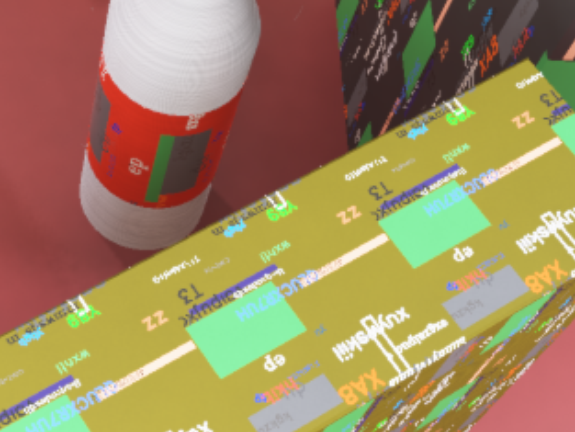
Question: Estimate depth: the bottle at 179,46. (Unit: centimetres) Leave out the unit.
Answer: 52.0

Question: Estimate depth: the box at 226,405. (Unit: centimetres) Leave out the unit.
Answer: 30.0

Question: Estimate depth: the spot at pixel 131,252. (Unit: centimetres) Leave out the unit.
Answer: 64.6

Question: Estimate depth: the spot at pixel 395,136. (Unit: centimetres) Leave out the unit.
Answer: 34.4

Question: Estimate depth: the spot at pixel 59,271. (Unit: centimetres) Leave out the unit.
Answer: 63.4

